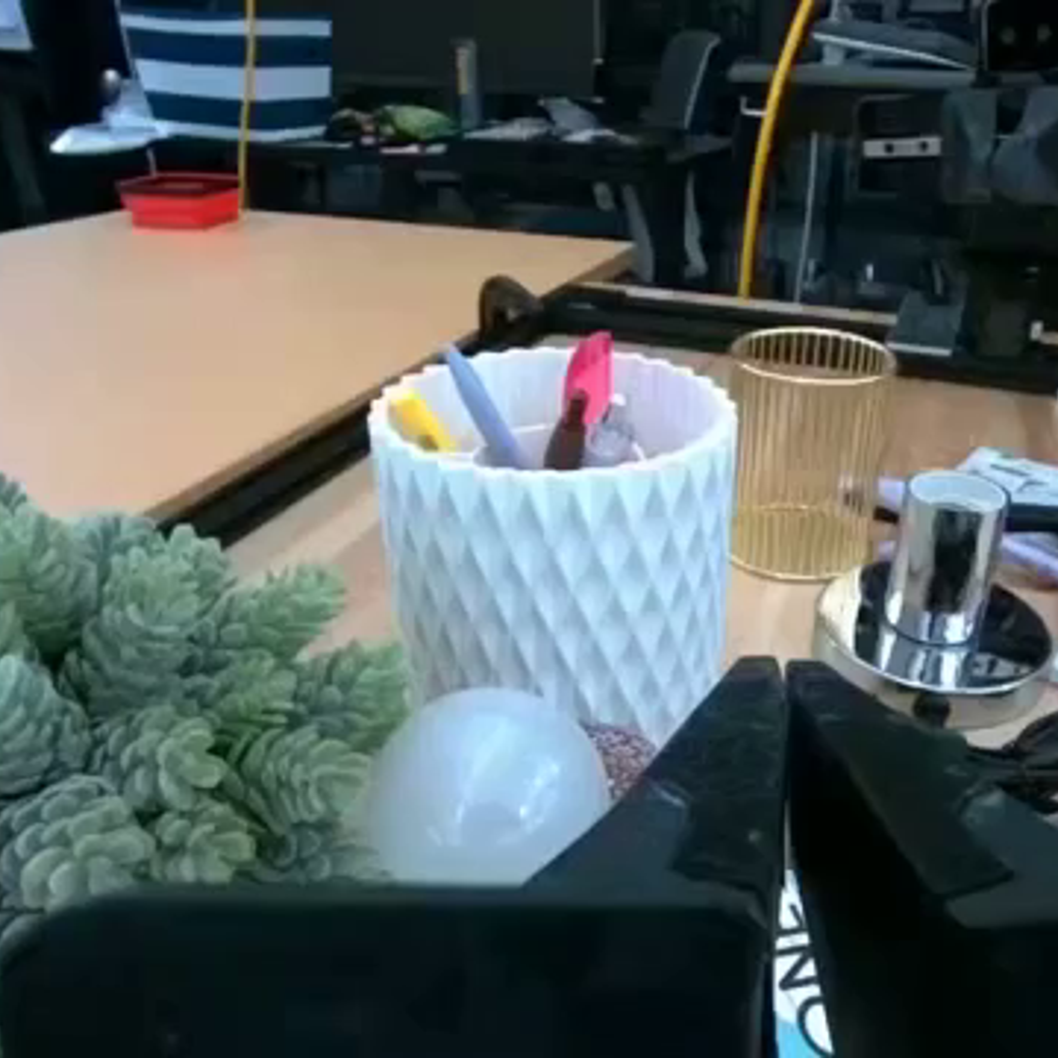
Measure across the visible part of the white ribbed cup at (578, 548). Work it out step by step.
Real span ≈ 10.5 cm
Opposite edges: (386, 548), (727, 548)
Apparent span = 727 - 386 = 341 px
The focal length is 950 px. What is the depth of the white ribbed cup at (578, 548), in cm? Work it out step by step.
Distance from the camera = focal length * real span / apparent span = 950 * 10.5 / 341 = 29.3 cm
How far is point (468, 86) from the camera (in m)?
2.351
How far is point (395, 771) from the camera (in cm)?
21.9
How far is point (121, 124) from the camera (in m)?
2.329
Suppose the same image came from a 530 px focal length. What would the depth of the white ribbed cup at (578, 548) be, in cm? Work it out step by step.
Distance from the camera = focal length * real span / apparent span = 530 * 10.5 / 341 = 16.3 cm
